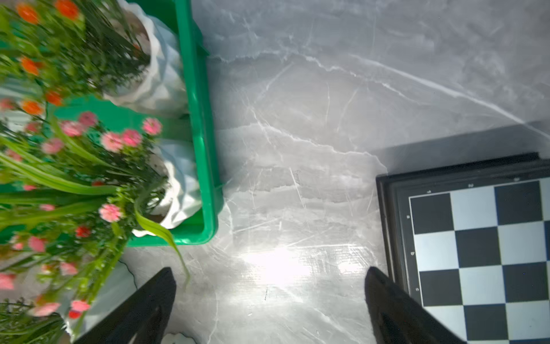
What is the distance between the camera and pixel [453, 41] in mm? A rough figure will do.
=> 203 millimeters
Given pixel [368, 265] and pixel [211, 297], return the one farther from the camera.
=> Pixel [211, 297]
how far apart pixel [383, 277] and pixel [368, 265]
(Unit: mm) A rough figure will do.
=> 183 millimeters
How far away from the viewer does pixel [318, 166] sit in mm? A rough figure will do.
=> 236 millimeters
how far behind pixel [383, 277], depth-wise, is pixel [451, 147] in mm? A rough figure will do.
=> 128 millimeters
the depth at pixel [65, 216] in mm? A rough figure will do.
=> 119 millimeters
From pixel [318, 166], how far is pixel [211, 297] in mm? A rough figure will do.
=> 230 millimeters
Measure how far pixel [451, 147] and pixel [65, 216] are from each other. (Unit: mm) A rough figure will do.
=> 344 millimeters
